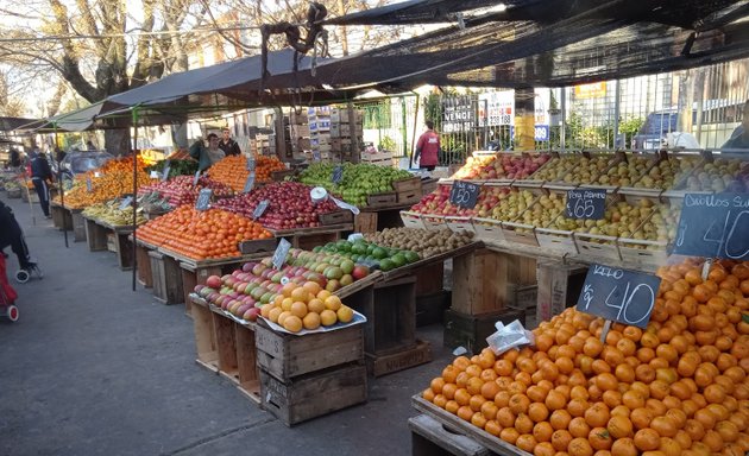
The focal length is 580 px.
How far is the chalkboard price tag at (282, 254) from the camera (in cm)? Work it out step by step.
Endpoints: (287, 240), (274, 268)
Actual span ~ 28.0 cm
Span in the image = sqrt((287 - 274)**2 + (268 - 240)**2) = 31 px
Distance from the camera = focal length * actual span / span in the image = 580 * 28.0 / 31 = 523.9 cm
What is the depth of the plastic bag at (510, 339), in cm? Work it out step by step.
Endpoints: (488, 346), (531, 332)
Actual span ~ 24.9 cm
Span in the image = sqrt((531 - 488)**2 + (346 - 332)**2) = 45 px
Distance from the camera = focal length * actual span / span in the image = 580 * 24.9 / 45 = 320.9 cm
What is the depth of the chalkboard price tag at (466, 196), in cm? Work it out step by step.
Endpoints: (449, 194), (479, 194)
Actual span ~ 31.6 cm
Span in the image = 479 - 449 = 30 px
Distance from the camera = focal length * actual span / span in the image = 580 * 31.6 / 30 = 610.9 cm
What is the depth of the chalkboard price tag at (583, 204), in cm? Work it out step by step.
Endpoints: (565, 204), (605, 204)
Actual span ~ 33.3 cm
Span in the image = 605 - 565 = 40 px
Distance from the camera = focal length * actual span / span in the image = 580 * 33.3 / 40 = 482.9 cm
